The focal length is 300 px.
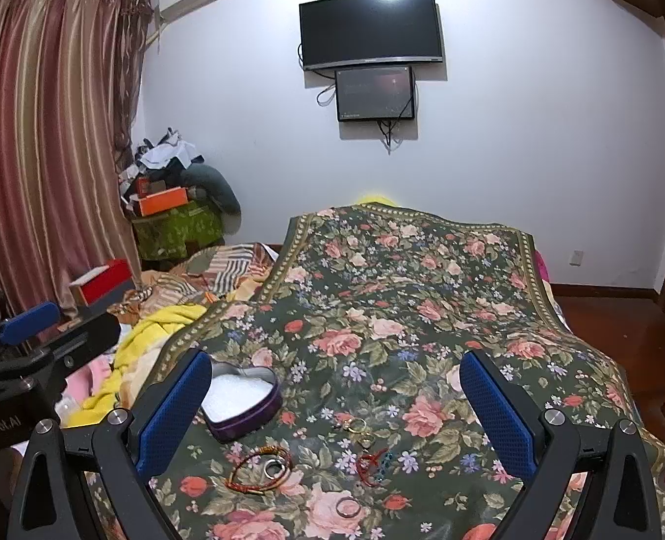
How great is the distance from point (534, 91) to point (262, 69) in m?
1.519

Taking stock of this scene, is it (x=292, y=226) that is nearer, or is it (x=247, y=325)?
(x=247, y=325)

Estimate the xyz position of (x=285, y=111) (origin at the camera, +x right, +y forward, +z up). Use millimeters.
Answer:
(-265, 1539, 898)

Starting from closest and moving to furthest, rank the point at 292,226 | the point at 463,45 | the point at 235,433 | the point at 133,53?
the point at 235,433, the point at 292,226, the point at 463,45, the point at 133,53

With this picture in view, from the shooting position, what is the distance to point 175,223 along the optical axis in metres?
1.497

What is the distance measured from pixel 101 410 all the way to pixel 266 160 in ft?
5.212

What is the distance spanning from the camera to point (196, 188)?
159.8cm

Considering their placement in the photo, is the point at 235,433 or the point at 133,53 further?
the point at 133,53

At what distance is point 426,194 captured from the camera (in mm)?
1532

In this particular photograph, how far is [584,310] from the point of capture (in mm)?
1320

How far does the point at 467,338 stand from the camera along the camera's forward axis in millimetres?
391

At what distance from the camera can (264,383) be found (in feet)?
1.097

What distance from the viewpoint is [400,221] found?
928mm

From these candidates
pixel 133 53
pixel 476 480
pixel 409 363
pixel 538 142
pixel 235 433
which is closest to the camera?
pixel 476 480

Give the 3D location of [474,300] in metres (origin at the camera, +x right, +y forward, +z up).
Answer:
(0.339, 0.665, -0.072)

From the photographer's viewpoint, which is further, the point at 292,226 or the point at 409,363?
the point at 292,226

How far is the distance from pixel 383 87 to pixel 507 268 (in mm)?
1076

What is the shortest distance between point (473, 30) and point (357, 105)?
30.83 inches

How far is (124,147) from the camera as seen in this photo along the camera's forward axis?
5.454ft

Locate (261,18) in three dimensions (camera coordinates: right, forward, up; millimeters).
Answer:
(-427, 1313, 1505)

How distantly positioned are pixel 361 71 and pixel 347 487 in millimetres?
1600

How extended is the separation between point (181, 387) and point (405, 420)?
0.917 feet

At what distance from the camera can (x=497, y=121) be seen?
4.102ft
